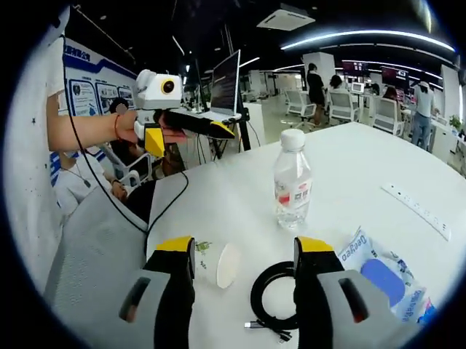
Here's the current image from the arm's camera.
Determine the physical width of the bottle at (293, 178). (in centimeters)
Roughly 6 cm.
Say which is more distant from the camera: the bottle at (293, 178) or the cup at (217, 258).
The bottle.
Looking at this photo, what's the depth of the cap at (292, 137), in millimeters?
Roughly 188 mm.
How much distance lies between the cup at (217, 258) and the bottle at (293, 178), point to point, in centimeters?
Roughly 15 cm.
